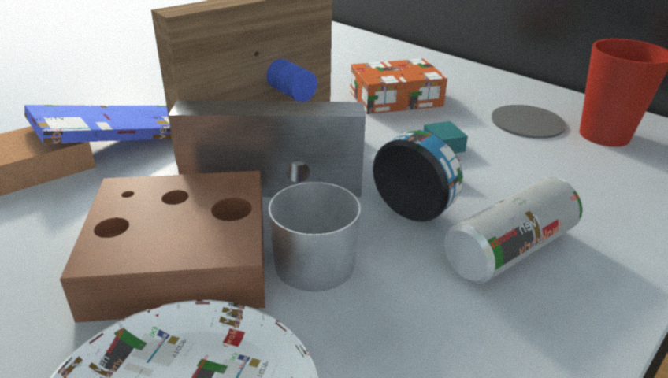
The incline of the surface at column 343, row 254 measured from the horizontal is 88 deg.
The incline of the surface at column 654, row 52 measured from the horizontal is 83 deg.
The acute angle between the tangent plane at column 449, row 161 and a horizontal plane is 48 deg.
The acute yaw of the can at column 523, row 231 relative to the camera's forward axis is 52 deg.
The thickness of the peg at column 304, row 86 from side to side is 3 centimetres.
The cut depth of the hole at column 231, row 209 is 2 centimetres.
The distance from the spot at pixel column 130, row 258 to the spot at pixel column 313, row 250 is 14 centimetres.
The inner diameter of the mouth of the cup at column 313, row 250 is 7 centimetres.
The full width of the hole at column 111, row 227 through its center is 3 centimetres.
